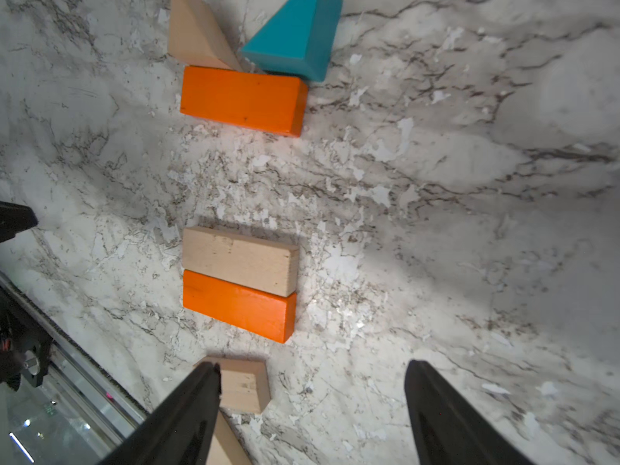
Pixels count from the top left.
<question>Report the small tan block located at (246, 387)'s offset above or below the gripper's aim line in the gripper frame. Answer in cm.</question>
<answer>9 down</answer>
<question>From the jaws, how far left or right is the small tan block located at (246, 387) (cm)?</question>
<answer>4 to the left</answer>
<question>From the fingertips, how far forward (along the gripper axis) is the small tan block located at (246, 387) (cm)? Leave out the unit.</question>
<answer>6</answer>
